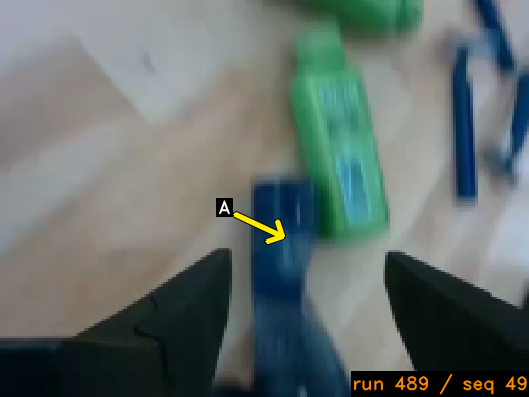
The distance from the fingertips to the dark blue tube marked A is 28 mm.
